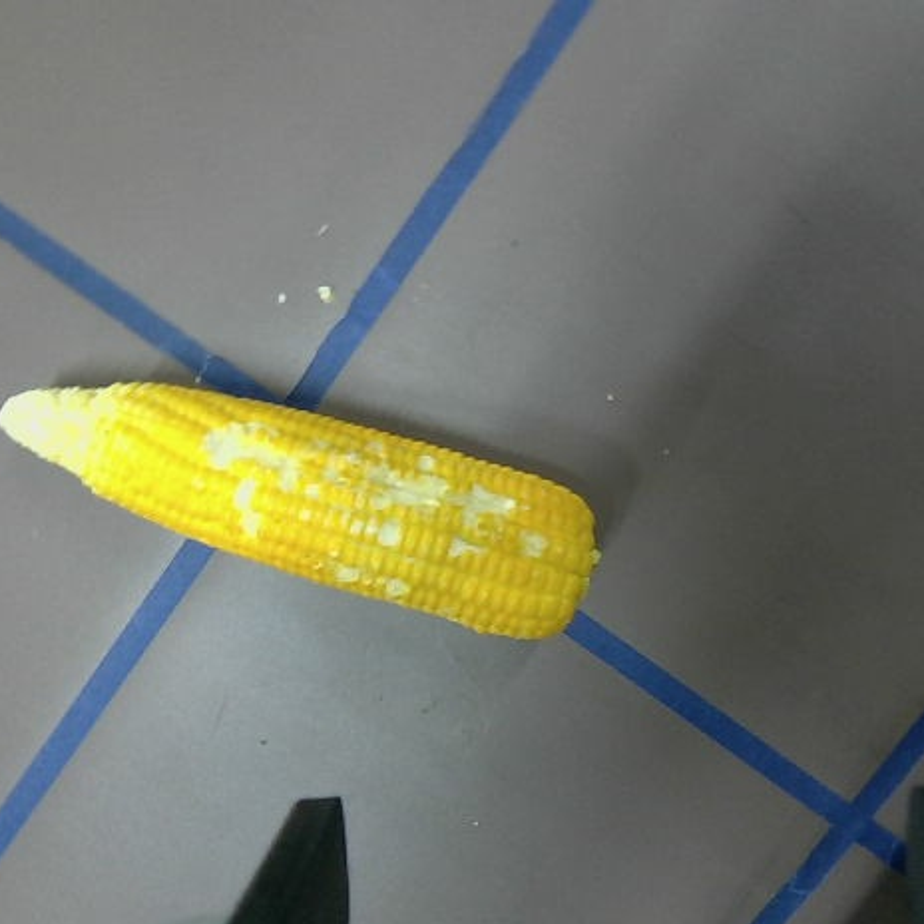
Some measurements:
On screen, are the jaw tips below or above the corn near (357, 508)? below
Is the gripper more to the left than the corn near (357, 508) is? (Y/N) N
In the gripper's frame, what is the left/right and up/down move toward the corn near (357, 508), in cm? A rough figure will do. left 7 centimetres / up 4 centimetres
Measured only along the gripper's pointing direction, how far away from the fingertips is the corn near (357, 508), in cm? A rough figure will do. 11 centimetres
